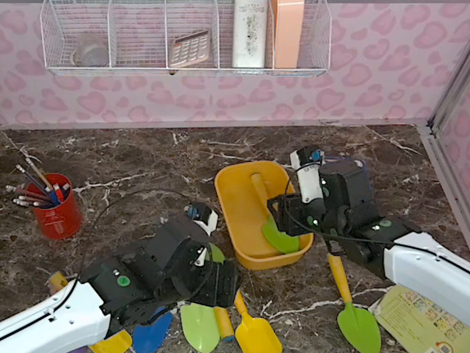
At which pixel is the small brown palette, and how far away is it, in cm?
(191, 49), 96.1 cm
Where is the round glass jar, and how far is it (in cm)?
(91, 55), 94.4 cm
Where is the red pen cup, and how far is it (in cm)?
(60, 221), 96.5 cm
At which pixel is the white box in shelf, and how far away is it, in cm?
(249, 14), 93.6 cm
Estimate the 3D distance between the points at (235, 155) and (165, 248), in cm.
61.8
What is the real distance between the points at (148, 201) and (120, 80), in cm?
31.2
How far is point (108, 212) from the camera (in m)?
1.068
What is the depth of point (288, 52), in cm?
91.7
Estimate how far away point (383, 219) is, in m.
0.660
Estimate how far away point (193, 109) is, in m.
1.247
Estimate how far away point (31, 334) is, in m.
0.482
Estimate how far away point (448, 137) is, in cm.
124.5
